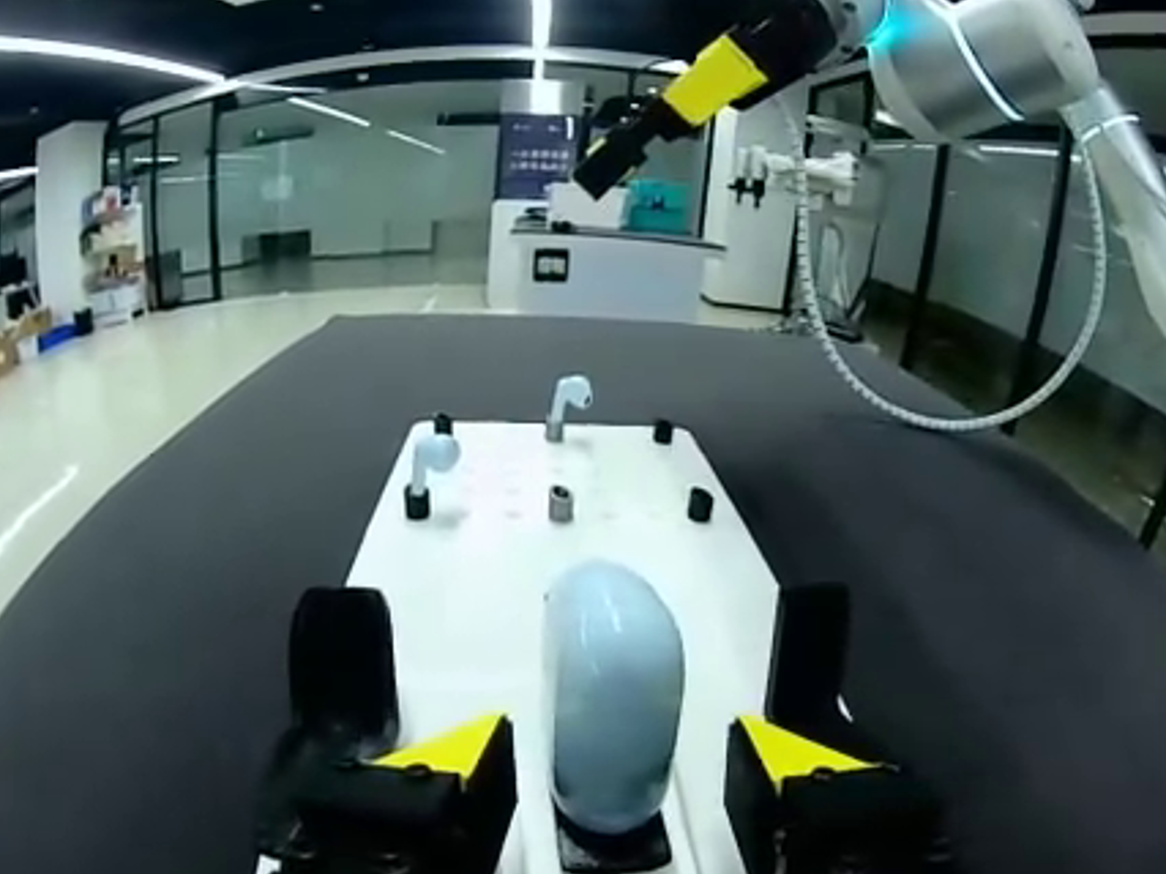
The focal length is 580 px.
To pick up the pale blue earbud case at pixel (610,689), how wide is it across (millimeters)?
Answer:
About 22 millimeters.
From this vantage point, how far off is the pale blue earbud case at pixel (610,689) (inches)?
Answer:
About 3.4 inches.
